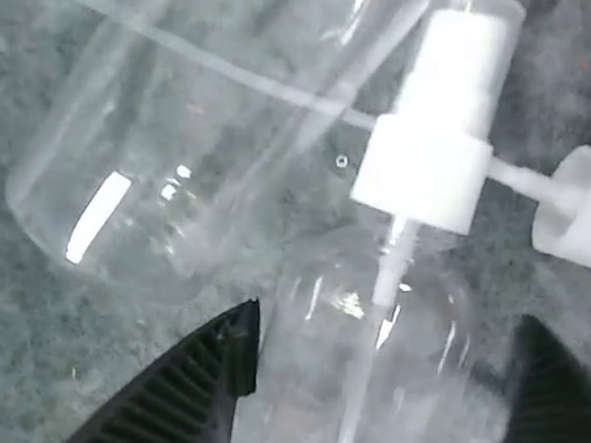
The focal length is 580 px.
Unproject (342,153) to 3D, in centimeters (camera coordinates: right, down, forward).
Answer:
(1.1, -1.5, 13.2)

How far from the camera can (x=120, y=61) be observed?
12.8 centimetres

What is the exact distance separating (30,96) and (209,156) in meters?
0.040

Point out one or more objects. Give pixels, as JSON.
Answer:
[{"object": "clear bottle", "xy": [364, 425]}]

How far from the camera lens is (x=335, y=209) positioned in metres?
0.135

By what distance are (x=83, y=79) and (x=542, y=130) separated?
0.103 m

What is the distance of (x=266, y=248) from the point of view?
0.139 meters

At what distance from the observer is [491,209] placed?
136 millimetres

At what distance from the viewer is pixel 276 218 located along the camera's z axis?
0.137 metres

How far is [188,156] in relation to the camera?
0.437 feet

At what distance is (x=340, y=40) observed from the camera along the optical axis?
0.408 ft

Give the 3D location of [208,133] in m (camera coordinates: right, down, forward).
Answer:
(-0.019, -0.020, 0.131)

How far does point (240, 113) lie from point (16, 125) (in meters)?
0.049

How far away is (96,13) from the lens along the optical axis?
0.408 ft

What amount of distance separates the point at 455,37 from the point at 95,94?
0.077 metres
